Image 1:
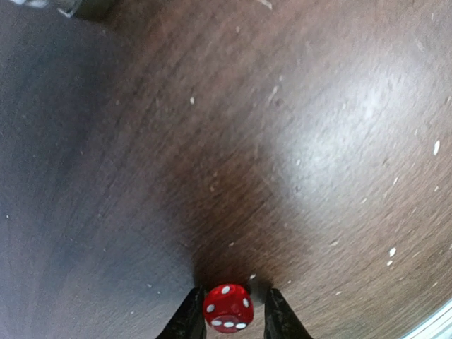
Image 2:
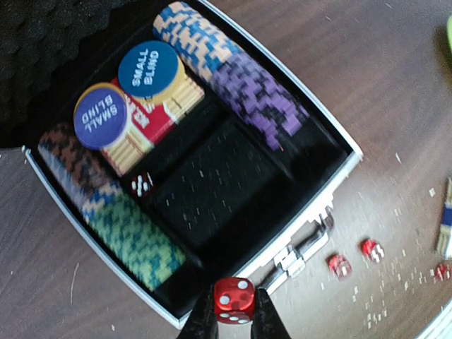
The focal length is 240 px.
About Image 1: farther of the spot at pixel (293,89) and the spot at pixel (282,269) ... The spot at pixel (282,269).
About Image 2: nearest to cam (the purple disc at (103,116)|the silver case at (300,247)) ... The purple disc.
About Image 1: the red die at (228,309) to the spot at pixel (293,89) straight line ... 79 mm.
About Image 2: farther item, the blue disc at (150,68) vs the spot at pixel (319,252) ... The spot at pixel (319,252).
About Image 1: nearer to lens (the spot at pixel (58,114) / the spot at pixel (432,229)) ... The spot at pixel (58,114).
